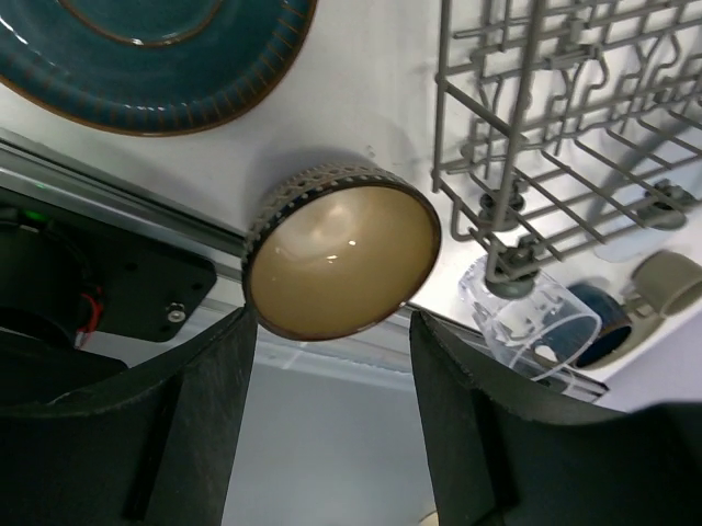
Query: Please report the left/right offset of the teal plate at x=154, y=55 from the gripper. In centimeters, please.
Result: The off-center distance of the teal plate at x=154, y=55 from the gripper centerline is 8 cm to the left.
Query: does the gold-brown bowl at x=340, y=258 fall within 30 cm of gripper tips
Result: yes
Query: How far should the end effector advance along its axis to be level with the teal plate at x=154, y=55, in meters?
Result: Projected onto the approach axis, the distance from the fingertips to the teal plate at x=154, y=55 comes to 0.10 m.
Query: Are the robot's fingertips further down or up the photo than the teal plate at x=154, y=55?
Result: In the photo, the robot's fingertips appear further down.
